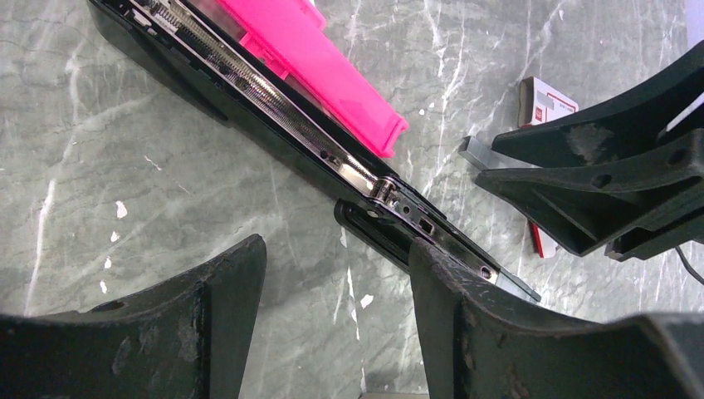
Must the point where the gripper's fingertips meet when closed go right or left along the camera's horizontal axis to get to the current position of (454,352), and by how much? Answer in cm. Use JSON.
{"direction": "right", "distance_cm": 3.1}

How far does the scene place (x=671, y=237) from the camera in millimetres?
178

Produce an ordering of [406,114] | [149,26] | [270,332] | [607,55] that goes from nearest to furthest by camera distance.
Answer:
[149,26] → [270,332] → [406,114] → [607,55]

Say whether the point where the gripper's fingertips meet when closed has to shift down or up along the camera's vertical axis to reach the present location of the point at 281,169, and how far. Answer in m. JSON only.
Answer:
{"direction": "up", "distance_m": 0.034}

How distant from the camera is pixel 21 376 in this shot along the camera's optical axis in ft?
0.141

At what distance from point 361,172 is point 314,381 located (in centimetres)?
11.0

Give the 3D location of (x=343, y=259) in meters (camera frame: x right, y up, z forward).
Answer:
(-0.004, -0.031, 0.195)

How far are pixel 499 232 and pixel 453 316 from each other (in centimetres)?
19.9

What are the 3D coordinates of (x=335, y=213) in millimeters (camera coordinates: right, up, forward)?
(-8, -6, 192)

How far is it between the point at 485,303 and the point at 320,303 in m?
0.120

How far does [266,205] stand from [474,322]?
0.123m

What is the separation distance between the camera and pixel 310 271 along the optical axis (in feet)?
0.606

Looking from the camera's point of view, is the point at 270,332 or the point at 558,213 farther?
the point at 558,213

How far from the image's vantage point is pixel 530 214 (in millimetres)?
233

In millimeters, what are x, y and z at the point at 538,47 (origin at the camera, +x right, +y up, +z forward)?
(160, 131, 302)

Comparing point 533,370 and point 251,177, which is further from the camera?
point 251,177

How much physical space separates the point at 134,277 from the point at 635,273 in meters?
0.471

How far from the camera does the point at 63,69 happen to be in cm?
13.4

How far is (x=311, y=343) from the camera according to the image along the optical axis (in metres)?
0.184

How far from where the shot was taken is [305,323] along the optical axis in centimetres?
18.2

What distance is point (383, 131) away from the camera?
0.195 m

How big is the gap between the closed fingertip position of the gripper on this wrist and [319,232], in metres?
0.041

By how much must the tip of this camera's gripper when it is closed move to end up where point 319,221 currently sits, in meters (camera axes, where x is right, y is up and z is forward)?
(-0.011, 0.007, 0.039)

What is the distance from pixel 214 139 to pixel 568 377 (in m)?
0.155

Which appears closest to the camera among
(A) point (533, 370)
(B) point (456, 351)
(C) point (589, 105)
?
(A) point (533, 370)

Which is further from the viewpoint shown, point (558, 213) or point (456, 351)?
point (558, 213)

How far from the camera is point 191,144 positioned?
0.515 feet
